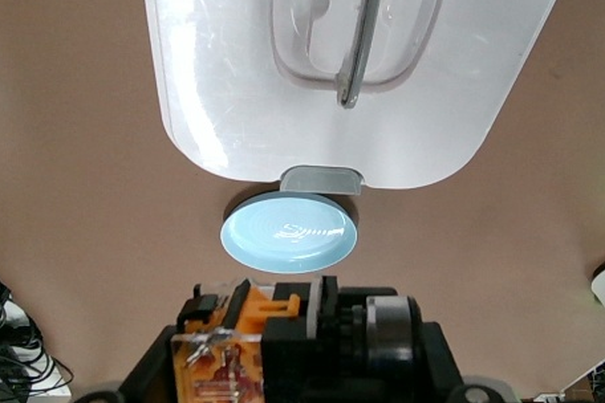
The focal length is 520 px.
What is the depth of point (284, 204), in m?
0.655
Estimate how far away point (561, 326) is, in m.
1.000
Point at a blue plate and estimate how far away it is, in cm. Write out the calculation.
Position in the image: (283, 232)
Opposite edges: (222, 232), (356, 232)
Apparent size = 356 - 222 = 134 px
Actual size: about 17.9 cm
Distance = focal length * actual size / apparent size = 520 * 17.9 / 134 = 69.5 cm
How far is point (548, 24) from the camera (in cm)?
49.0
